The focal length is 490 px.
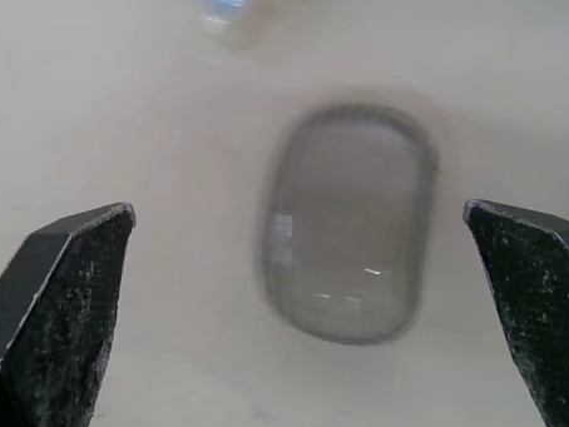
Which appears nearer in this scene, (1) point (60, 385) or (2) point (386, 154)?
(1) point (60, 385)

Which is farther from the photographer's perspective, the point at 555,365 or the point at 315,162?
the point at 315,162

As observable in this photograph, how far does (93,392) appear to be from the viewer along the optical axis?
0.252 feet

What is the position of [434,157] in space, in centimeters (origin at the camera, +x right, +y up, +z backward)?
(4.5, 1.7, -14.9)

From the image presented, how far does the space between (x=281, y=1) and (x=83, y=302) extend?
0.477 feet

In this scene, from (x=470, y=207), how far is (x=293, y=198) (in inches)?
2.53

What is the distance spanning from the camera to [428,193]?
0.477 ft

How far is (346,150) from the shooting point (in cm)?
15.7

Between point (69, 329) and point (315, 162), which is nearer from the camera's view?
point (69, 329)

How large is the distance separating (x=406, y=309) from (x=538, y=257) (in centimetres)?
5.9

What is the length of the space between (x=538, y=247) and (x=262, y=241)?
9.1cm

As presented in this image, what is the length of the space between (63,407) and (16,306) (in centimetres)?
1.7

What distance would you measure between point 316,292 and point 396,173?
43 mm

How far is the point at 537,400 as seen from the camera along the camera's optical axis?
0.081 metres

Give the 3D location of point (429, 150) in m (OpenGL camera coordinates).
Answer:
(0.044, 0.019, -0.150)

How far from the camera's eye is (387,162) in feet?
0.496

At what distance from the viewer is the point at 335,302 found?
0.145 metres

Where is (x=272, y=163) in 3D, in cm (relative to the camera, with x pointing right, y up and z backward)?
(-0.4, 1.7, -16.6)

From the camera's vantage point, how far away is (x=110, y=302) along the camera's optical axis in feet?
0.286

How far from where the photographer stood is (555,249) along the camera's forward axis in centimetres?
7.5

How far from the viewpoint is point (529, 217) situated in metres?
0.087
